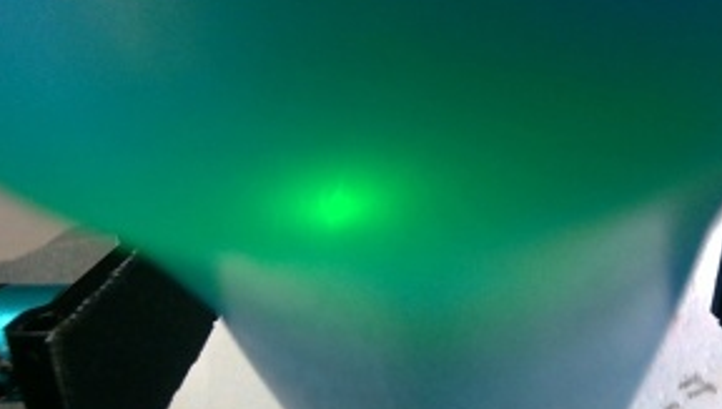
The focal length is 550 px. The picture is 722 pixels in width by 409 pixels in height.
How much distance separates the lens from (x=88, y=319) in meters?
0.066

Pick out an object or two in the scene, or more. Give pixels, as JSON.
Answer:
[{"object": "bottle", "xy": [402, 134]}]

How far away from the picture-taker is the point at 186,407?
6.90 inches

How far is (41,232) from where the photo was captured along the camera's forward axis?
3.627ft

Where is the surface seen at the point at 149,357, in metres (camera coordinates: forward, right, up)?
(0.081, -0.030, -0.022)

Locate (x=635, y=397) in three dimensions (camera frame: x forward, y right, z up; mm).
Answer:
(147, 76, -54)

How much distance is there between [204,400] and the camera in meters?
0.175

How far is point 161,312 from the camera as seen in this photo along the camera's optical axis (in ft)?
0.275

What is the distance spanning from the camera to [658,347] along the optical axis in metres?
0.156

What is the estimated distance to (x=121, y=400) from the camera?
74mm

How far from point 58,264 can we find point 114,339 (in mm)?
284

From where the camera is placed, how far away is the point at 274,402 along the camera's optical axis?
170 mm
